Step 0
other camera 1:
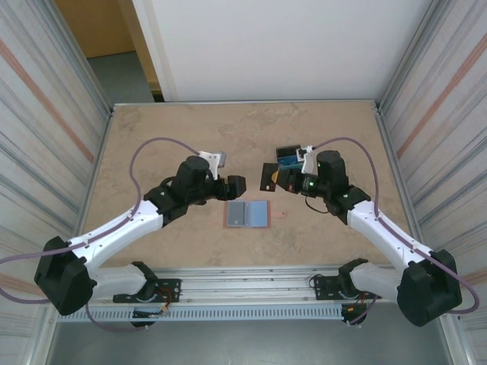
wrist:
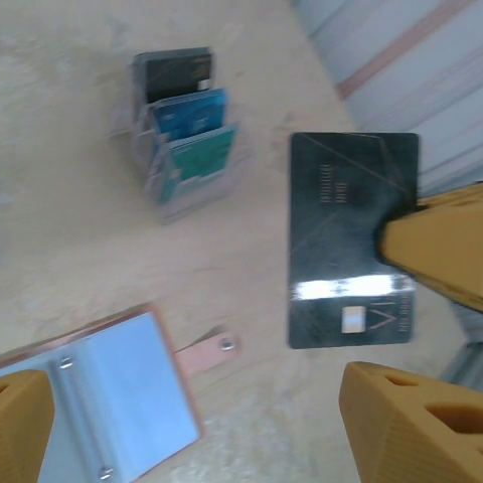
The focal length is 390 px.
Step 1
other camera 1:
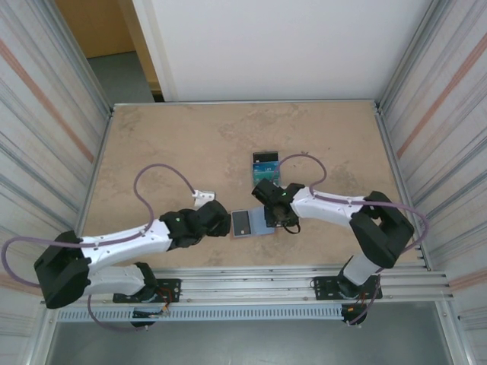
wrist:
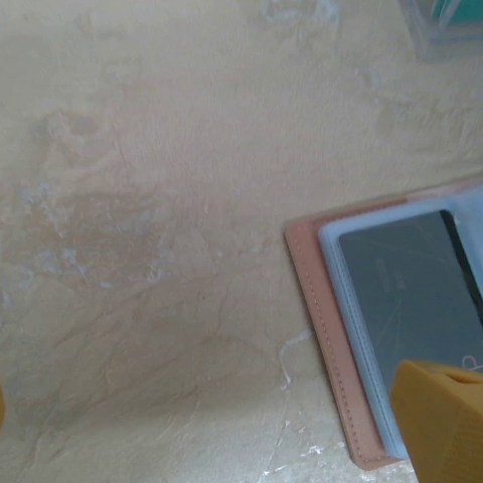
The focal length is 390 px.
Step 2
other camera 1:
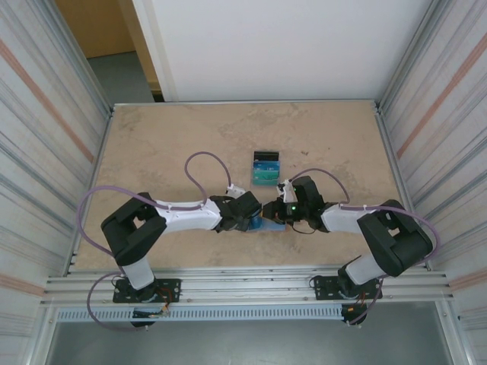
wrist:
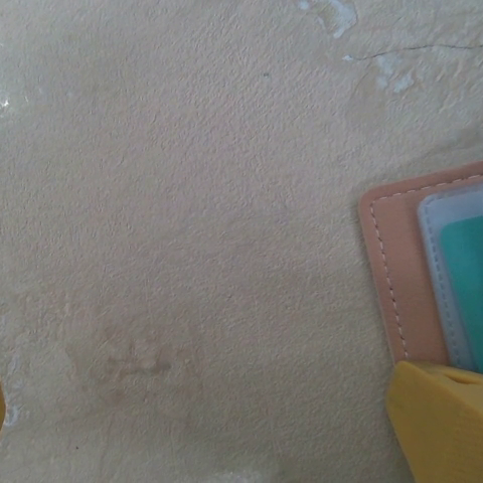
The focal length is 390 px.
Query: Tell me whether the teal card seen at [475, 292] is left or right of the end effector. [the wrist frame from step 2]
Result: Right.
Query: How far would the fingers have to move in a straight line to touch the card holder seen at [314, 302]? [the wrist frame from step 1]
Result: 9.4 centimetres.
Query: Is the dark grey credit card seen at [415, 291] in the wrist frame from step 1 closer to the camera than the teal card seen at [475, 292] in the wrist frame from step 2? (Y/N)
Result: N.
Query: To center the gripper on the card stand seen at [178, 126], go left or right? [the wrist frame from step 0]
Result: Left.
